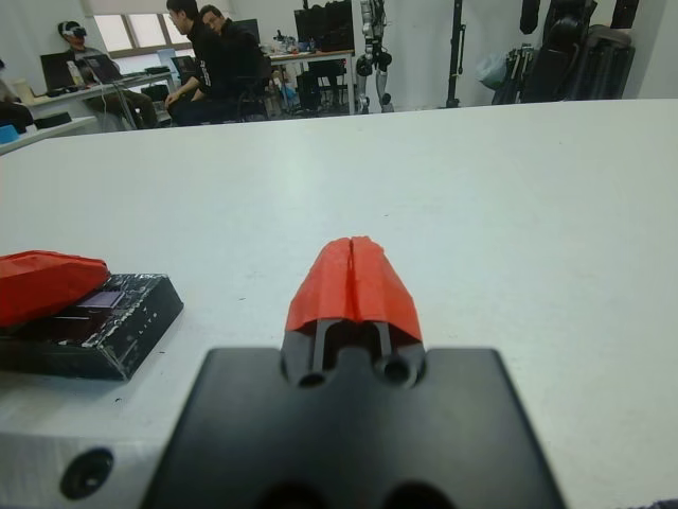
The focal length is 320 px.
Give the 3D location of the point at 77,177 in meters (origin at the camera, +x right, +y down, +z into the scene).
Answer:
(-0.385, -0.138, 0.443)

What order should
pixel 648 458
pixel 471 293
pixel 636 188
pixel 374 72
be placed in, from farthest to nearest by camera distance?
pixel 374 72
pixel 636 188
pixel 471 293
pixel 648 458

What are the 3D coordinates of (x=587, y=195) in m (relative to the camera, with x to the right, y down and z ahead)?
(0.204, -0.067, 0.269)

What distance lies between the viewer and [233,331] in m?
0.17

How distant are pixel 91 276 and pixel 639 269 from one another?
30.7cm

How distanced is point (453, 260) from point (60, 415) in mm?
221

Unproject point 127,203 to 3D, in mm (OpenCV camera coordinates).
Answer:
(-241, -78, 342)

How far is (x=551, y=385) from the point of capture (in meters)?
0.13

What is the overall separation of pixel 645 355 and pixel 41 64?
2811mm

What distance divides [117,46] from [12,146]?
2819mm

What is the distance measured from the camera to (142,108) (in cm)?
242.8

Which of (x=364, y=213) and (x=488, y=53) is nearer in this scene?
(x=364, y=213)

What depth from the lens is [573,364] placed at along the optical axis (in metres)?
0.14

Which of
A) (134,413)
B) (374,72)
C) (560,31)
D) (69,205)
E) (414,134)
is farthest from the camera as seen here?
(374,72)

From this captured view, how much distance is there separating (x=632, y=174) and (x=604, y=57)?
241.3cm

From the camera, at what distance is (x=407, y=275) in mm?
199

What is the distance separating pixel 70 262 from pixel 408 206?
0.23 metres

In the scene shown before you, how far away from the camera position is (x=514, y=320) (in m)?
0.16

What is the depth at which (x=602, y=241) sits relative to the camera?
21.3 cm

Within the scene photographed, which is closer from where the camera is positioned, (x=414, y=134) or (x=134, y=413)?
(x=134, y=413)

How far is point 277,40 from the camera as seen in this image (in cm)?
283.1

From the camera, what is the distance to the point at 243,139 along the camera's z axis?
544 mm

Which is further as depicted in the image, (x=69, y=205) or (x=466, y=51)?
(x=466, y=51)
